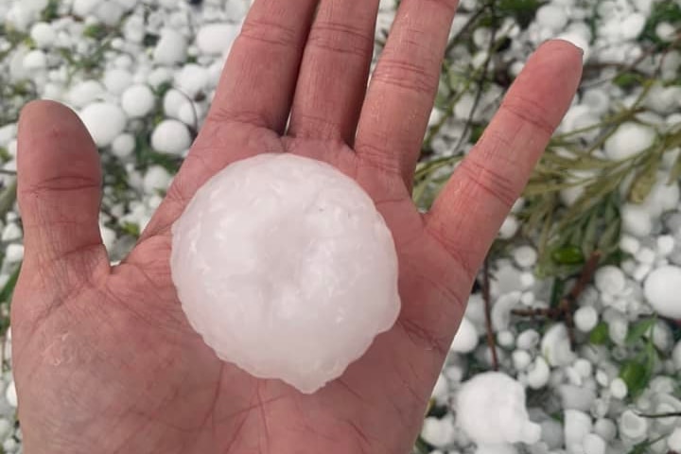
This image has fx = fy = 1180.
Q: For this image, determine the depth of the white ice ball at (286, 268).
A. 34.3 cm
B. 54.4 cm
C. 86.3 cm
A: A
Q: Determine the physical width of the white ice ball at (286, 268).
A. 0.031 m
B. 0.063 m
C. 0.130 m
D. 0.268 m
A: B
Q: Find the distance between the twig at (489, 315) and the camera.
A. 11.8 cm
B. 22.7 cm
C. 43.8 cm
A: C
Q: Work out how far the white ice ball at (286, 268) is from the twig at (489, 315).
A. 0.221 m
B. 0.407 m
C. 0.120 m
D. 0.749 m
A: C
